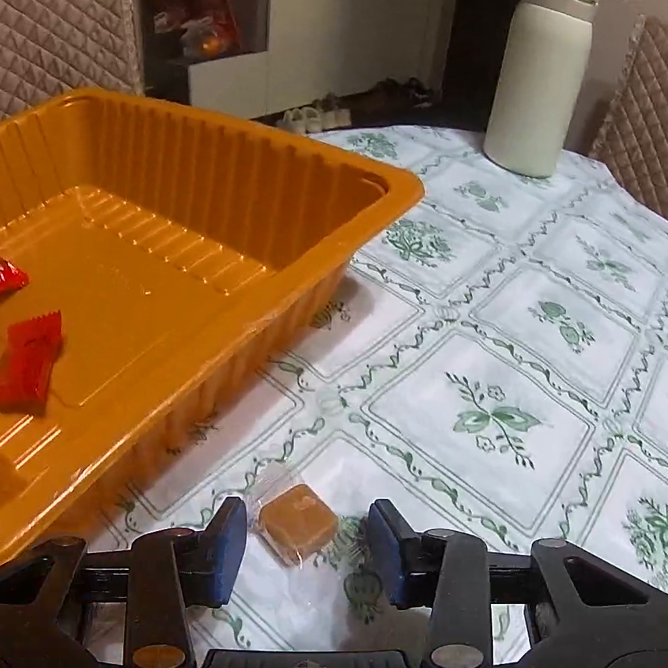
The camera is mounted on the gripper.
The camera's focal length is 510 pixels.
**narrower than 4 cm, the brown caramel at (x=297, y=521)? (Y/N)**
Y

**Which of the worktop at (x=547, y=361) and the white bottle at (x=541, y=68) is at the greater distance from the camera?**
The white bottle

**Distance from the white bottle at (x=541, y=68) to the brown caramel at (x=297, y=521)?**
Around 37.1 cm

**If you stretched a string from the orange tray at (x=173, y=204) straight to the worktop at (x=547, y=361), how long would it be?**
Around 22.2 cm

